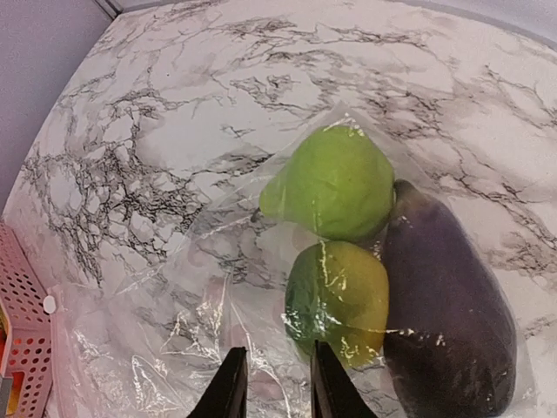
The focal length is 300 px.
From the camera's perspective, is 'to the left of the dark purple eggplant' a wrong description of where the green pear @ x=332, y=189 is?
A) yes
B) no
B) no

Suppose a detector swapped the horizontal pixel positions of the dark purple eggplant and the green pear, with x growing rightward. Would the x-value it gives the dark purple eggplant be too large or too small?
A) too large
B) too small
B) too small

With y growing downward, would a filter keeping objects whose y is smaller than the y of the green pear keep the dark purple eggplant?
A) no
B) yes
A) no

